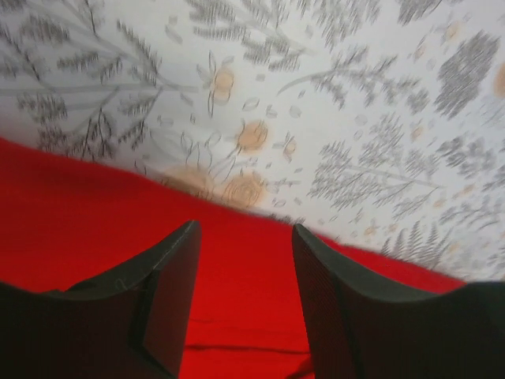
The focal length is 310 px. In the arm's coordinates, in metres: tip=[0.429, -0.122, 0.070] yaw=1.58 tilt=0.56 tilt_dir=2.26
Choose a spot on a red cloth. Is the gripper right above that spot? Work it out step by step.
Red cloth: pixel (77, 217)
Going straight down, the gripper lands at: (206, 181)
Offset right in the picture ≈ -0.074 m
Offset up in the picture ≈ -0.004 m
Picture right, in the arm's axes = (cos(yaw), sin(yaw)) = (cos(1.58), sin(1.58)) = (-0.009, 1.000)
Picture up, in the arm's axes = (-sin(yaw), cos(yaw)) = (-1.000, -0.009)
Move = offset right · picture right + offset up · picture up = -0.074 · (-0.009, 1.000) + (-0.004) · (-1.000, -0.009) = (0.005, -0.074) m
Goal = tip + move = (0.429, -0.122) + (0.005, -0.074) = (0.434, -0.196) m
Distance to move = √(0.005² + (-0.074)²) = 0.074 m
Lined up (within 0.02 m)? 0.074 ≥ 0.02, so no
